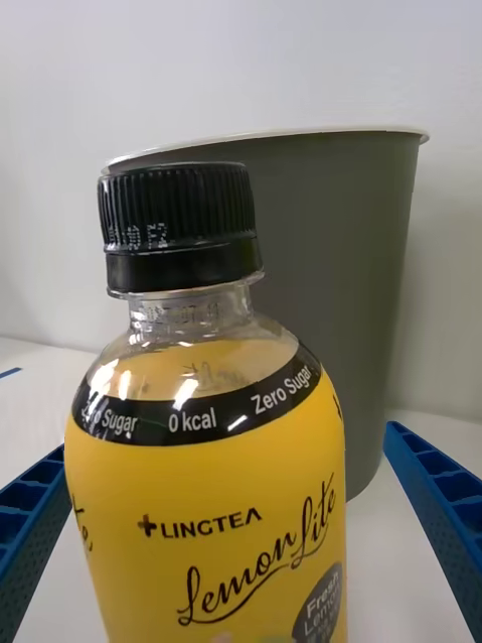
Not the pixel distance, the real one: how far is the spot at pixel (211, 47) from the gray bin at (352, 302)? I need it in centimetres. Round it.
29 centimetres
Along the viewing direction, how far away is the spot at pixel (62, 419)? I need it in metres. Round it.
0.41 metres
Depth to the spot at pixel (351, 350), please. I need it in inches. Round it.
9 inches
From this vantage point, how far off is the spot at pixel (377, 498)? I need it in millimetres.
266 millimetres
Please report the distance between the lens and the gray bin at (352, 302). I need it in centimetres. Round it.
22 centimetres
